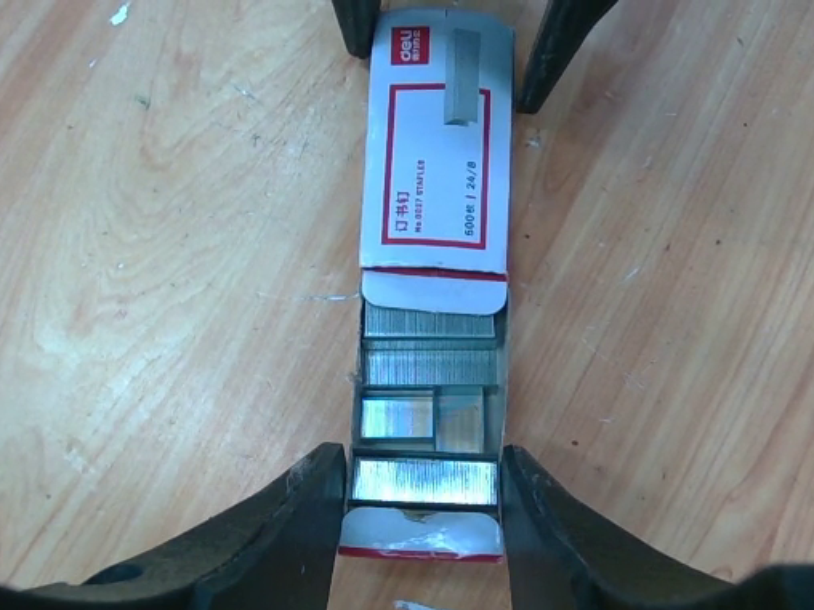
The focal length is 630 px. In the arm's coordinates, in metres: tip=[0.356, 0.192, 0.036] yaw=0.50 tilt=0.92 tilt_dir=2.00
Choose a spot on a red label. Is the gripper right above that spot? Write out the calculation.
Red label: pixel (411, 40)
Spot straight below the gripper: (419, 460)
Error right in the image ≈ -0.002 m
Error up in the image ≈ 0.108 m
Image right, in the arm's axes = (cos(yaw), sin(yaw)) = (cos(0.50), sin(0.50)) = (0.878, 0.479)
Image up, in the arm's axes = (-sin(yaw), cos(yaw)) = (-0.479, 0.878)
Move = error right × image right + error up × image up = -0.002 × (0.878, 0.479) + 0.108 × (-0.479, 0.878) = (-0.053, 0.094) m
Target = tip + move = (0.356, 0.192) + (-0.053, 0.094) = (0.303, 0.286) m
Distance to move = √((-0.053)² + 0.094²) = 0.108 m
Lined up (within 0.02 m)? 0.108 ≥ 0.02, so no
